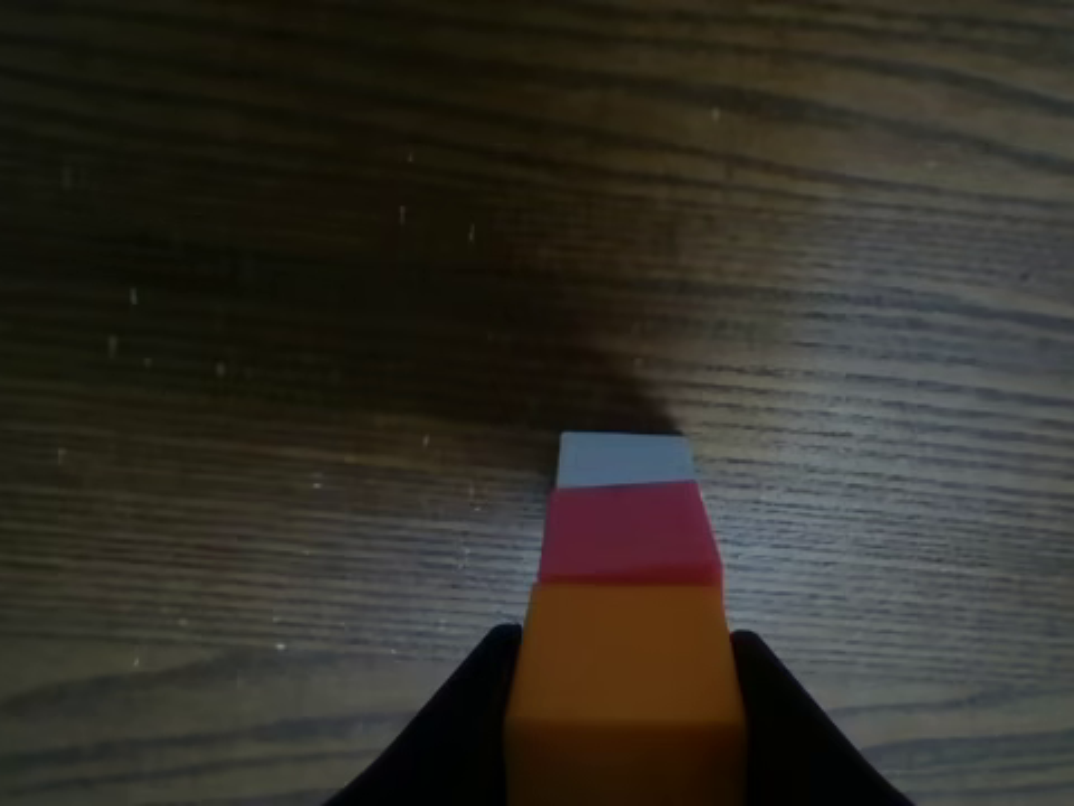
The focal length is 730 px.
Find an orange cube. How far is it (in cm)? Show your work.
Pixel: (623, 708)
Edges: (511, 695), (739, 695)
Size in pixels = 739 − 511 = 228 px
True size ≈ 2.5 cm
Distance from the camera = focal length × true size / size in pixels = 730 × 2.5 / 228 = 8.0 cm
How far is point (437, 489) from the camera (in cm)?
15.1
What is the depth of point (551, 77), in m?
0.127
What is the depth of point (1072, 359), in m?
0.147
